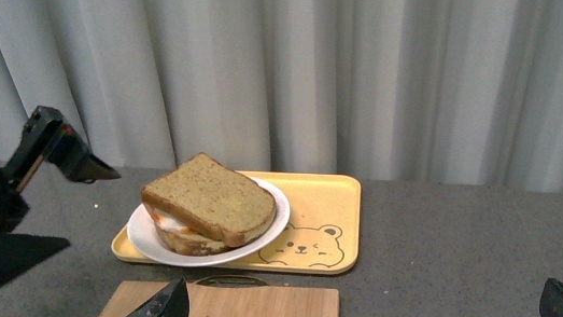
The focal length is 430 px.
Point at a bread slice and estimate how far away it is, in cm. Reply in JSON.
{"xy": [223, 204], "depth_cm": 52.2}
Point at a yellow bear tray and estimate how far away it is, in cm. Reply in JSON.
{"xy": [318, 242], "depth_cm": 55.8}
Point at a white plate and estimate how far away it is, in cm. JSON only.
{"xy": [141, 231], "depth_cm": 53.9}
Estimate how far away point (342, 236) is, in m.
0.569
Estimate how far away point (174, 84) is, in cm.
66.7
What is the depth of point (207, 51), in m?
0.613
